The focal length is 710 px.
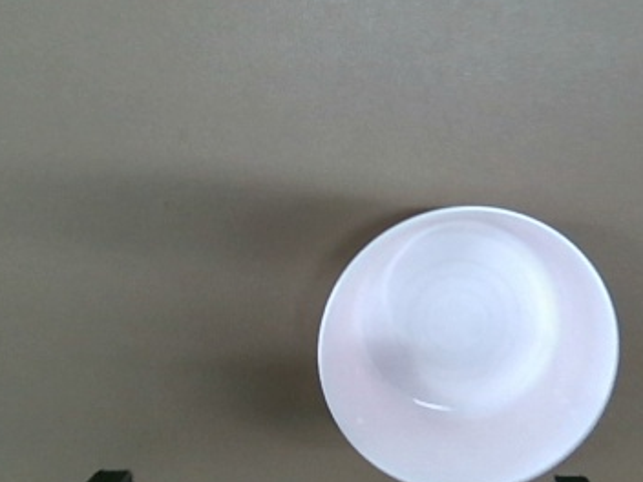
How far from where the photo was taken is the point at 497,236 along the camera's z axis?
30.4 centimetres

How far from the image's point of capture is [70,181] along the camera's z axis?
315mm

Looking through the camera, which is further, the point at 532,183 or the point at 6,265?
the point at 6,265

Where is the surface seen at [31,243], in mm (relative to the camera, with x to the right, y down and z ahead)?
(-126, 1, 322)

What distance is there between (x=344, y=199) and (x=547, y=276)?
0.095m

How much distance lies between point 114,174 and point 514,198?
17.3cm

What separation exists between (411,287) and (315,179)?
6.4 cm

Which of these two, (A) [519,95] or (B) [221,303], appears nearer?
(A) [519,95]

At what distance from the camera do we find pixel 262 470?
1.107 ft

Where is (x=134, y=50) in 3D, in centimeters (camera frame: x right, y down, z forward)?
(-7.8, -8.0, 30.1)

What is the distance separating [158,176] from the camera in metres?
0.312

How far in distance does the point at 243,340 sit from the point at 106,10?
153mm

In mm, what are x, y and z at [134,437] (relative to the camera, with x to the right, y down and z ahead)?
(-86, 90, 338)

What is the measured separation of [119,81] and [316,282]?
120 mm

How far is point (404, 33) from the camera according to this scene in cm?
29.2

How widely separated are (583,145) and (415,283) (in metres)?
0.095

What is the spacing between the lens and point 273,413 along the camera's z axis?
33.1 cm

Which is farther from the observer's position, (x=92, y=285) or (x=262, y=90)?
(x=92, y=285)

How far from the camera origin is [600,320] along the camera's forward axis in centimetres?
27.8

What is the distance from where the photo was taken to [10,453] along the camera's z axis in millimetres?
343

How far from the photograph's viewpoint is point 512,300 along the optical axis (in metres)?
0.311
